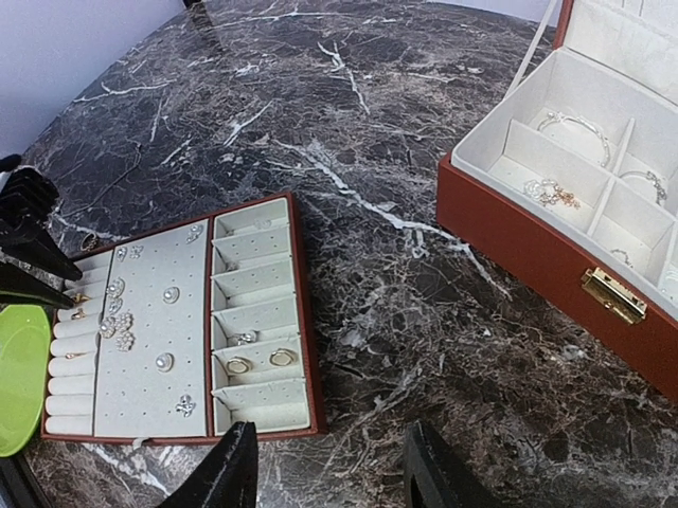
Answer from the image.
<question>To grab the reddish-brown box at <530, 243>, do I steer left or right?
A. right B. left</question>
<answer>A</answer>
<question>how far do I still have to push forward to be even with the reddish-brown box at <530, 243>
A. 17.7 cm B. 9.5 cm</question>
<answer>B</answer>
